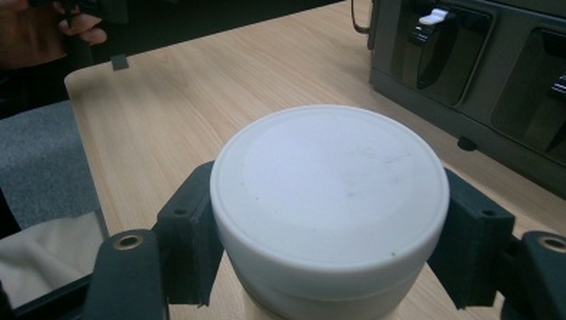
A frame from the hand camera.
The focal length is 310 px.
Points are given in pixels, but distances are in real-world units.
The spot at pixel (410,206) is how far from the spot at pixel (409,199)? No need to be exact.
2 mm
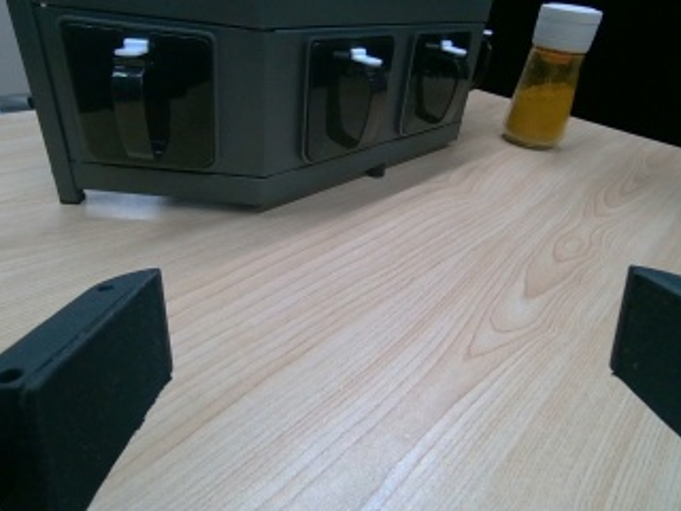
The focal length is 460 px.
The spot at pixel (313,192) is how far from the spot at pixel (67,454)?
[A] 323 mm
[B] 196 mm
[C] 534 mm
[A] 323 mm
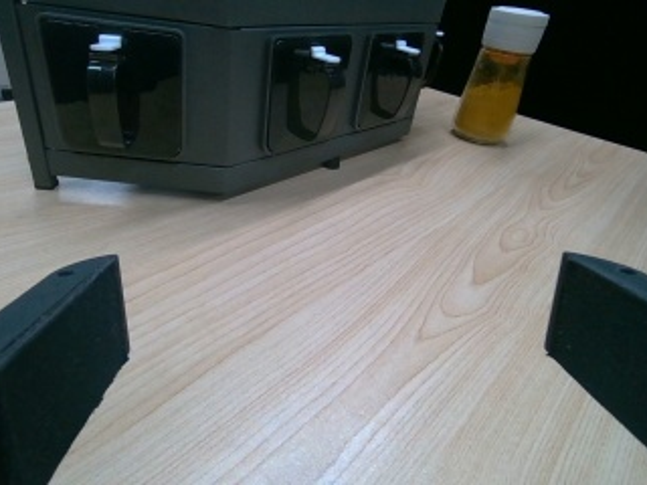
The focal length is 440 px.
The spot at pixel (98,201) is how far from the spot at pixel (284,283)?
[A] 227 mm
[B] 160 mm
[B] 160 mm
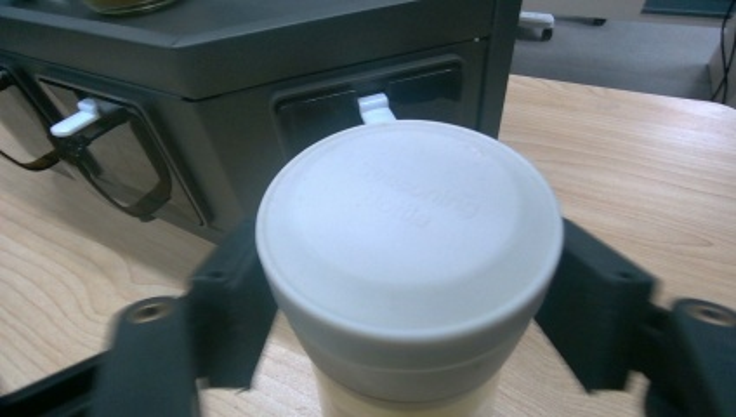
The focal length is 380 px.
The spot at pixel (714,242) is how far from the spot at pixel (52,70)?
[A] 182 mm
[B] 272 mm
[C] 405 mm
[D] 122 mm
[C] 405 mm
